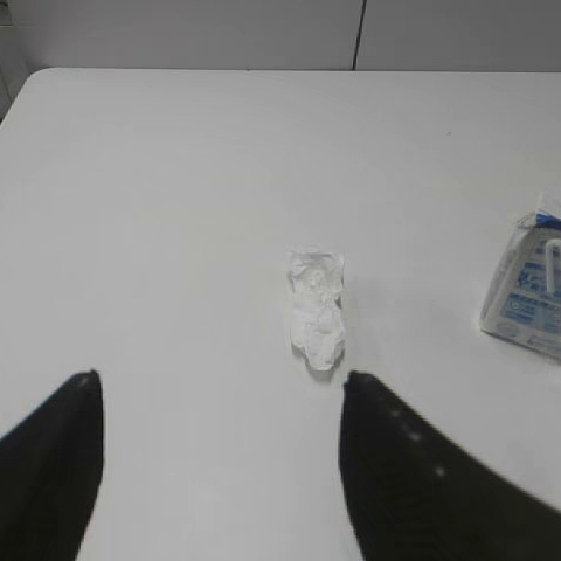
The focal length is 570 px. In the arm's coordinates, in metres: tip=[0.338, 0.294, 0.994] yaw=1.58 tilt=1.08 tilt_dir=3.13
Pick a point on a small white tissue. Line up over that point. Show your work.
Small white tissue: at (316, 274)
Spot straight below the gripper: below the image
Error right in the image ≈ 0.085 m
Error up in the image ≈ 0.232 m
Image right, in the arm's axes = (cos(yaw), sin(yaw)) = (cos(1.58), sin(1.58)) = (-0.009, 1.000)
Image up, in the arm's axes = (-sin(yaw), cos(yaw)) = (-1.000, -0.009)
Move = error right × image right + error up × image up = 0.085 × (-0.009, 1.000) + 0.232 × (-1.000, -0.009) = (-0.233, 0.083) m
Target = tip + move = (0.338, 0.294) + (-0.233, 0.083) = (0.105, 0.377) m
Distance to move = √((-0.233)² + 0.083²) = 0.247 m
Lined up before the move (within 0.02 m)? 0.247 ≥ 0.02, so no
